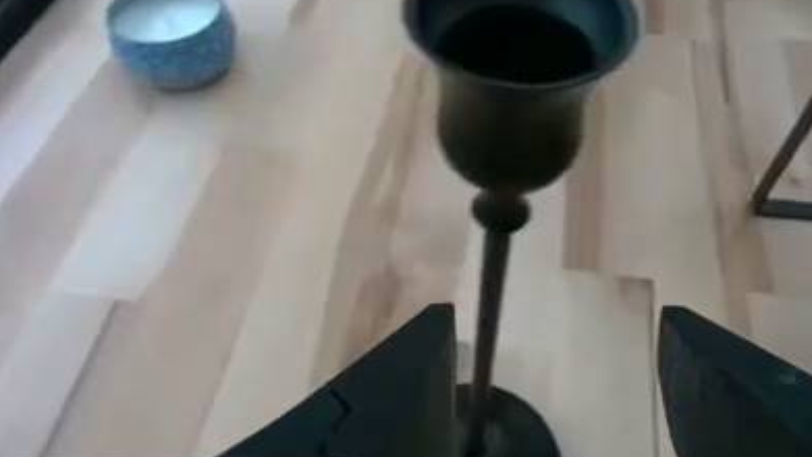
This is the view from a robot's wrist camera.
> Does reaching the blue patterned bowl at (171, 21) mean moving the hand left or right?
left
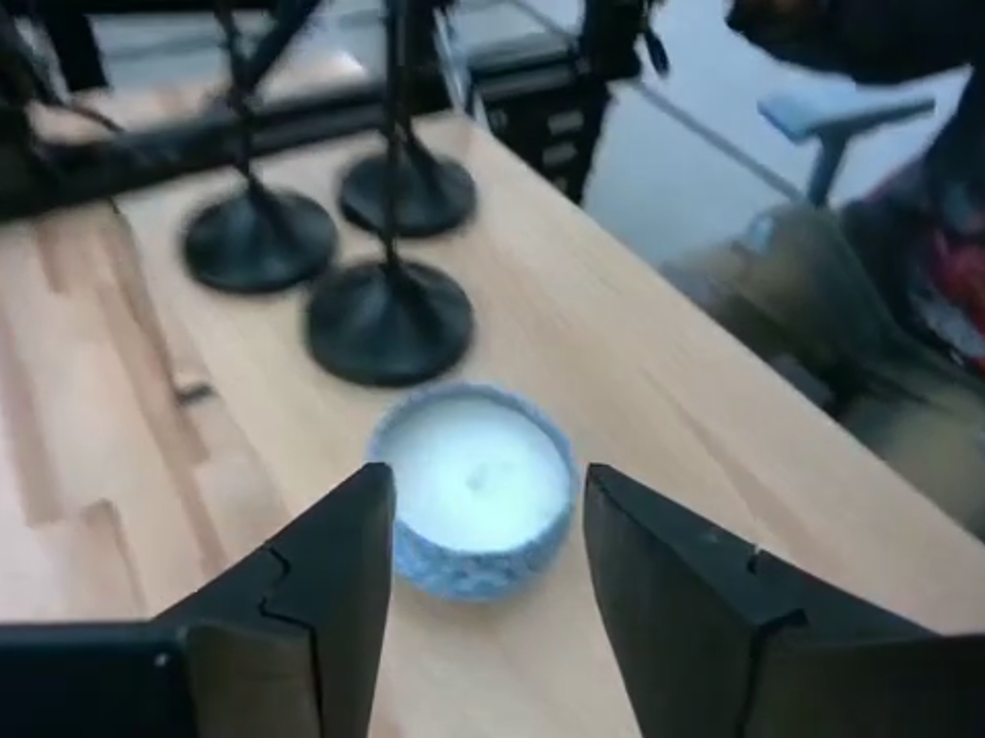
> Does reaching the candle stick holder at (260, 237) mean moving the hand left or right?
left
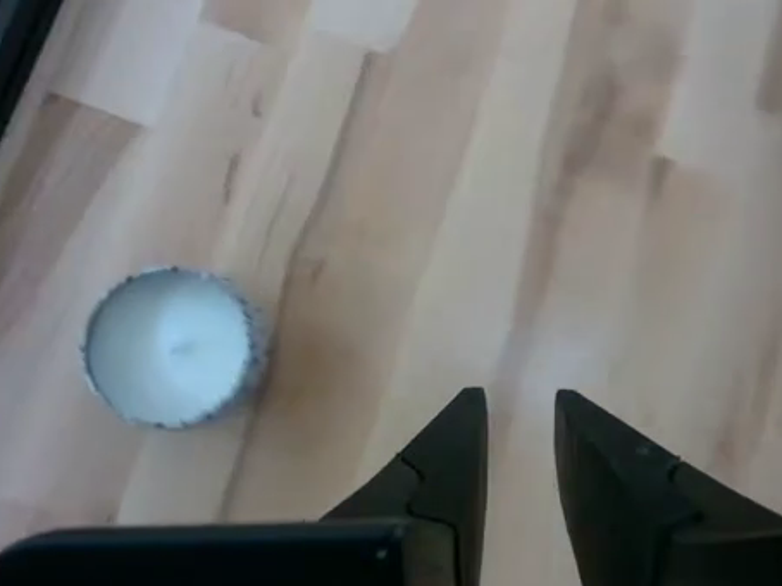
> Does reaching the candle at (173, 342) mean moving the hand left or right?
left
